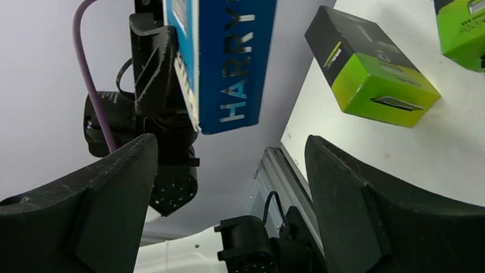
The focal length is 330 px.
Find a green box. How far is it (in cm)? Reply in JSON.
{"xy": [375, 81], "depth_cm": 34.6}
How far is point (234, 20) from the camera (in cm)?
13.4
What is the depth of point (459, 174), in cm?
32.4
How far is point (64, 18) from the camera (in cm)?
60.1
